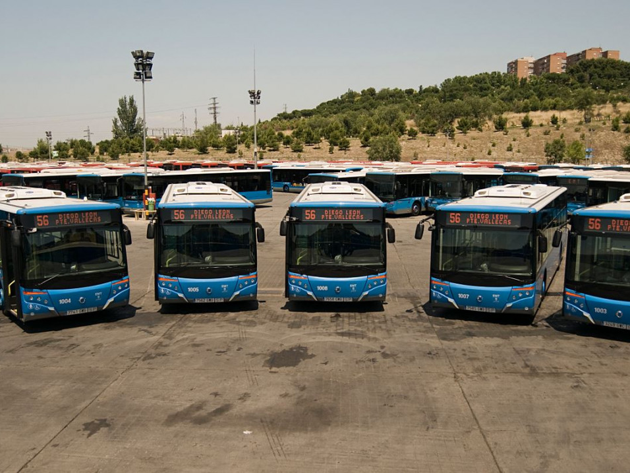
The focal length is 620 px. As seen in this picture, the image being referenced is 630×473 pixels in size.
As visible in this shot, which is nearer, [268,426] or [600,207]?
[268,426]

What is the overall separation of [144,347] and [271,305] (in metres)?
4.28

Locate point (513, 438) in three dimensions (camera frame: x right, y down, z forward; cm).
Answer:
(262, 267, 806)

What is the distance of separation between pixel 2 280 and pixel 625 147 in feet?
263

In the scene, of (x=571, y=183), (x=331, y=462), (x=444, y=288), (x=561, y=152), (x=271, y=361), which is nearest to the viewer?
(x=331, y=462)

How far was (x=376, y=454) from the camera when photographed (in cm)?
764

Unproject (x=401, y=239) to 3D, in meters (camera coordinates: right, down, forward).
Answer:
(4.04, 0.12, 28.59)

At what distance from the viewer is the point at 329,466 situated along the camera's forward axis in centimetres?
739

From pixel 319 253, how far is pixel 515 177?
28.1 metres

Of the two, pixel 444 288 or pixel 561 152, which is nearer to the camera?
pixel 444 288

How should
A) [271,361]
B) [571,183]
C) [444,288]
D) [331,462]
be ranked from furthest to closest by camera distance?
[571,183] → [444,288] → [271,361] → [331,462]

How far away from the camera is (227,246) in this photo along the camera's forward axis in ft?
48.3

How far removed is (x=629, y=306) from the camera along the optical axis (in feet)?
38.7

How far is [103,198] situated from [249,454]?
3545 centimetres

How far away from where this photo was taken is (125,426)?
864 cm

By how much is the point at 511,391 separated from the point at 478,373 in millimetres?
956

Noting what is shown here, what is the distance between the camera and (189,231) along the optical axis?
48.0 feet

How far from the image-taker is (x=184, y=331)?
13.6 metres

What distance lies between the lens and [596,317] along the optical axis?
12.2m

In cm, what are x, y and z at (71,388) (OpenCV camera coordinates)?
(-393, 246, 1018)

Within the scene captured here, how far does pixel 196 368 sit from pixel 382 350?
3.54 meters

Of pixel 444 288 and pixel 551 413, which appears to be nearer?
pixel 551 413

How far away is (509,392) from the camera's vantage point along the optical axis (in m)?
9.71
